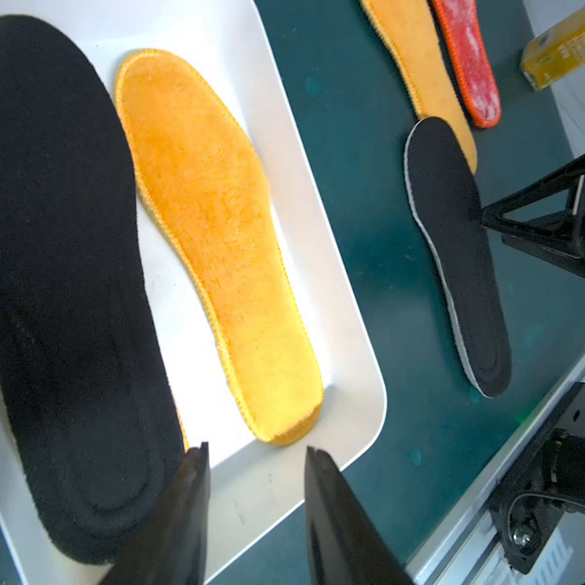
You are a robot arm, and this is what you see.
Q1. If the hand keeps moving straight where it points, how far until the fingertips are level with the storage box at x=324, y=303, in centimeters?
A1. It's 12.2 centimeters.

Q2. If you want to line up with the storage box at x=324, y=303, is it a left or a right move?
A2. From what I can see, right.

